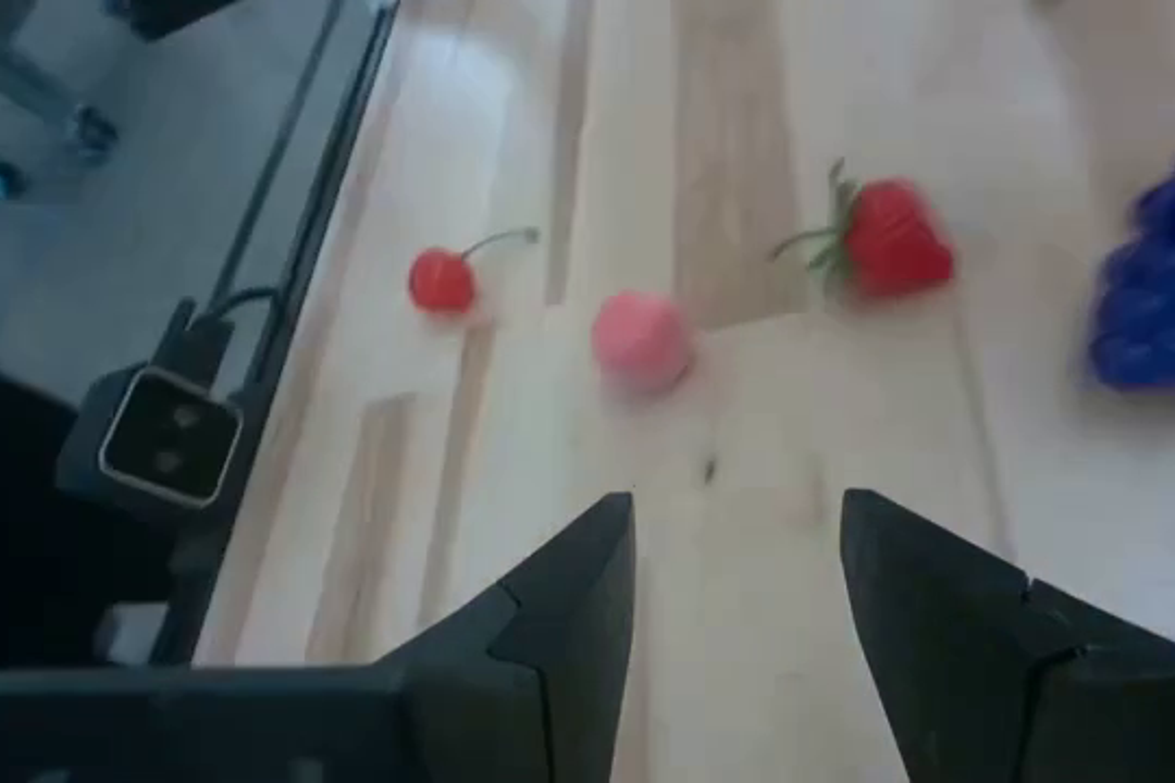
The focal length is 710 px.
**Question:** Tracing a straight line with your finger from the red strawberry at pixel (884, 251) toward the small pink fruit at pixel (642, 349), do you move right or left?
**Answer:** left

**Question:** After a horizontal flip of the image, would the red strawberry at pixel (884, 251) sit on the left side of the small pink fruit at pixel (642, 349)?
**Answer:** yes

